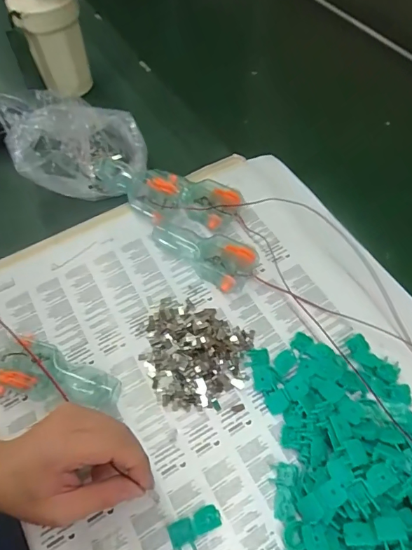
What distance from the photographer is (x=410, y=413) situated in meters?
0.39

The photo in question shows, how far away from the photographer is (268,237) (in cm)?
51.0

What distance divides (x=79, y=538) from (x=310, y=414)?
0.22m

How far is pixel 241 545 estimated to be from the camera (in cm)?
35.7

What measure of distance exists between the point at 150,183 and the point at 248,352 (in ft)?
0.75

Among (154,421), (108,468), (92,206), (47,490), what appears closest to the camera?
(47,490)

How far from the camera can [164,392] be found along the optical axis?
1.376 feet

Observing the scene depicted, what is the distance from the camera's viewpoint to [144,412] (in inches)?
16.22

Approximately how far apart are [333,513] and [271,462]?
2.50 inches

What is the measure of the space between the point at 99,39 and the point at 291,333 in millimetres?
508

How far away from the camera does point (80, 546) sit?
361 millimetres

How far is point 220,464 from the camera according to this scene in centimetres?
38.9

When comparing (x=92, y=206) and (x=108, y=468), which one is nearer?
(x=108, y=468)

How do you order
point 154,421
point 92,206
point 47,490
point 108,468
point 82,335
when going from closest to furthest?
1. point 47,490
2. point 108,468
3. point 154,421
4. point 82,335
5. point 92,206

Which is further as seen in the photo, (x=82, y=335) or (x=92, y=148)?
(x=92, y=148)

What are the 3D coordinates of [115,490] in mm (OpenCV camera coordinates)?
(-70, 166, 338)

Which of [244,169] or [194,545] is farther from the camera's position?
[244,169]

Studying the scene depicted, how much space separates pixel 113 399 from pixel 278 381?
15.8 cm

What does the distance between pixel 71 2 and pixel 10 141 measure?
0.20 metres

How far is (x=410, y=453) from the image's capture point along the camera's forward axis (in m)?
0.36

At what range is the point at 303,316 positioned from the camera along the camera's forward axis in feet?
1.50

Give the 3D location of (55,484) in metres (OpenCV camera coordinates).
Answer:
(-0.111, 0.154, 0.322)

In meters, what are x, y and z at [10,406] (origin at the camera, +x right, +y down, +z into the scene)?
(-0.188, 0.127, 0.419)
